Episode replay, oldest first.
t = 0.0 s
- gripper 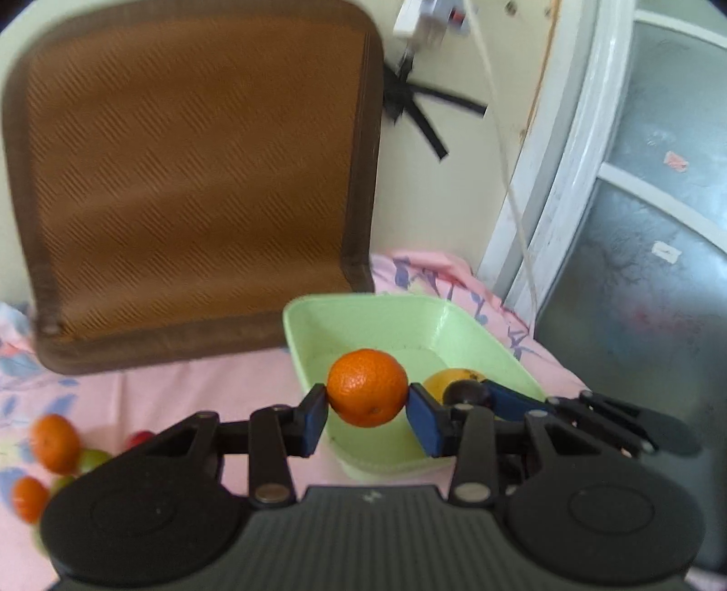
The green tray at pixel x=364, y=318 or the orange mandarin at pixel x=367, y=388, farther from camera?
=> the green tray
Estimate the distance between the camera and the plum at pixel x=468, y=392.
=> 17.6 cm
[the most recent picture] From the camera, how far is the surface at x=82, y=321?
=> 24.7 cm
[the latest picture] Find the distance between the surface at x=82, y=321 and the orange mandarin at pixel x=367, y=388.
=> 30.8 cm
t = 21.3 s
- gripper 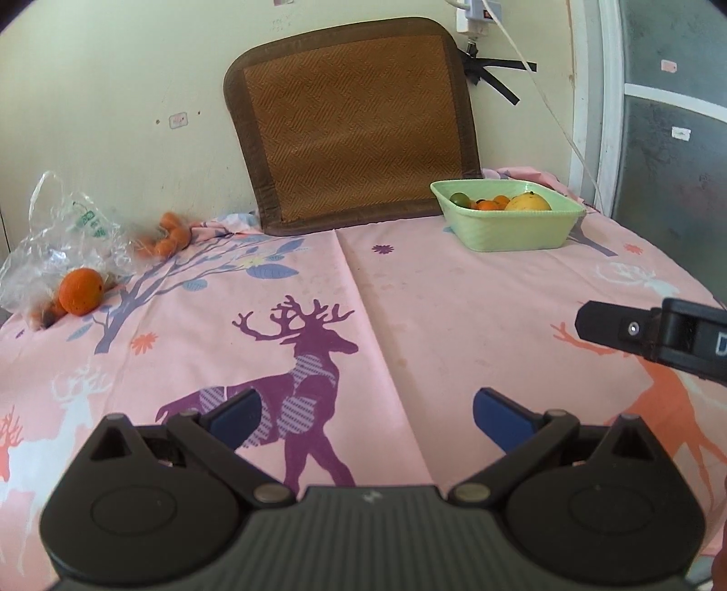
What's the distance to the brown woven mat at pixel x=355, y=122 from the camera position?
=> 48.9 cm
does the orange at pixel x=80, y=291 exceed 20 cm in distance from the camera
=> yes
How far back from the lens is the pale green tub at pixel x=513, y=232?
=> 35.4 cm
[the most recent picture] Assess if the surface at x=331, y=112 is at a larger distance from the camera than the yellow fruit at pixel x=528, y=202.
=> yes
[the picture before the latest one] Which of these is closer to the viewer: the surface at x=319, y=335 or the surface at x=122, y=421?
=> the surface at x=122, y=421
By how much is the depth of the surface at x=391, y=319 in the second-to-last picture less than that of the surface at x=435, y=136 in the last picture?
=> 18.9 cm
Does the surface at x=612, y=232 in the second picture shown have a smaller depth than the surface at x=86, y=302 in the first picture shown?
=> no
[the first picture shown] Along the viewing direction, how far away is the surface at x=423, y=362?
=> 32.4 cm
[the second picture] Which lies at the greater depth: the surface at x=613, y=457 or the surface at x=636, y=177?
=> the surface at x=636, y=177
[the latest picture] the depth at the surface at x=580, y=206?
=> 35.2 cm
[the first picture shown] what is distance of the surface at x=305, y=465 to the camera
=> 20.6 cm
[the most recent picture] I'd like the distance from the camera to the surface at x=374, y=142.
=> 50.9 cm
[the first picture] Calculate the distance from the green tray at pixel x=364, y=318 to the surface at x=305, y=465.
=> 15.0 cm
